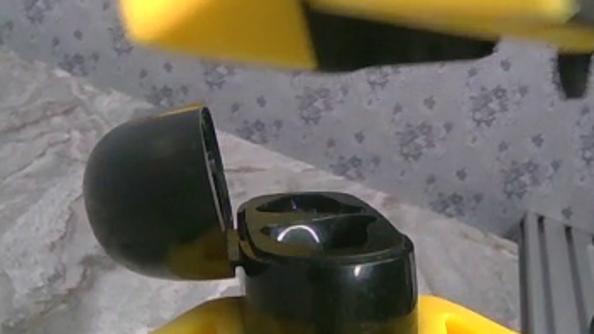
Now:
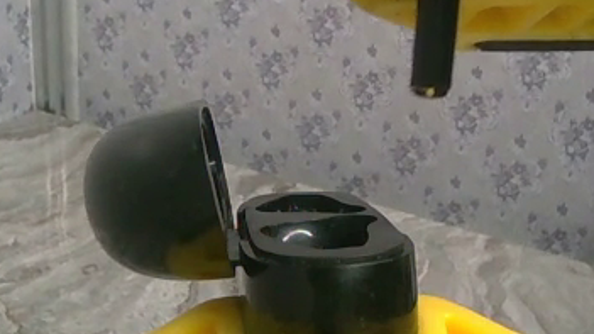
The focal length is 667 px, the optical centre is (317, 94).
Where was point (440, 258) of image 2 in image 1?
hidden
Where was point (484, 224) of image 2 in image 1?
[384, 182]
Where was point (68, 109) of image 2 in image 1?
out of view
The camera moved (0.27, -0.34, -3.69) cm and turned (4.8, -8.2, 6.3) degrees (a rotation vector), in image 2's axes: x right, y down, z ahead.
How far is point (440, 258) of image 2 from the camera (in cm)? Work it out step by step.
In image 1: hidden, so can't triangulate
Depth by eye ≈ 62.5 cm
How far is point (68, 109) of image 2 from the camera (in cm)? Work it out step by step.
In image 1: out of view, so can't triangulate
Depth by eye ≈ 89.4 cm
